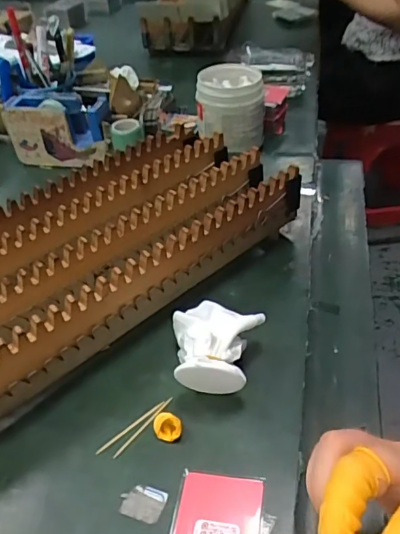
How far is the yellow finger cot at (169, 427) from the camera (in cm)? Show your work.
Opposite edges: (168, 412), (168, 442)
Physical size: about 2.3 cm
Size in the image = 442 - 412 = 30 px
Focal length: about 480 px
Distance = focal length * physical size / size in the image = 480 * 2.3 / 30 = 36.8 cm
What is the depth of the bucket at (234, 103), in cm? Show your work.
Opposite edges: (230, 63), (231, 153)
Physical size: about 13.0 cm
Size in the image = sqrt((231 - 230)^2 + (153 - 63)^2) = 90 px
Distance = focal length * physical size / size in the image = 480 * 13.0 / 90 = 69.3 cm
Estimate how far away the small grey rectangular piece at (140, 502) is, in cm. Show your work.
Opposite edges: (121, 495), (162, 510)
Physical size: about 3.0 cm
Size in the image = sqrt((162 - 121)^2 + (510 - 495)^2) = 44 px
Distance = focal length * physical size / size in the image = 480 * 3.0 / 44 = 32.7 cm
